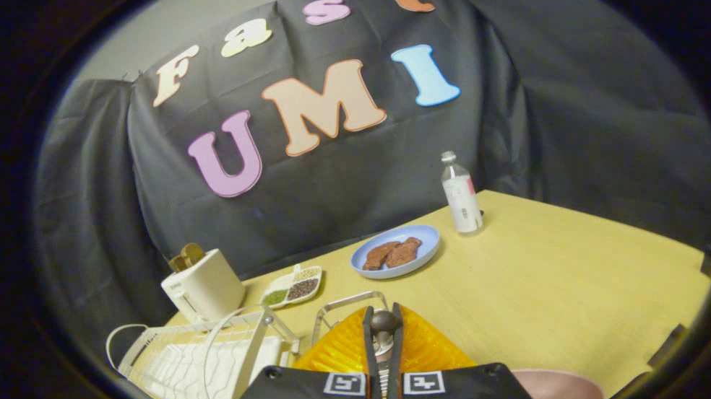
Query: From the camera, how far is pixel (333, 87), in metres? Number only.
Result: 0.725
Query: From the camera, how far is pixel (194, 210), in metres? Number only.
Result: 0.798
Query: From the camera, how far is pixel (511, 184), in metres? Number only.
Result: 0.766
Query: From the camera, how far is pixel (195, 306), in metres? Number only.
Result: 0.394
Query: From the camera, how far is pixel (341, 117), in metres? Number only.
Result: 0.747
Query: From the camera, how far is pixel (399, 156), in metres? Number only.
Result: 0.771
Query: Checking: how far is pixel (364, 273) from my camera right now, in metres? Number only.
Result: 0.446
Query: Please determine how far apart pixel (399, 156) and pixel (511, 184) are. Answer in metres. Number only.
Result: 0.457
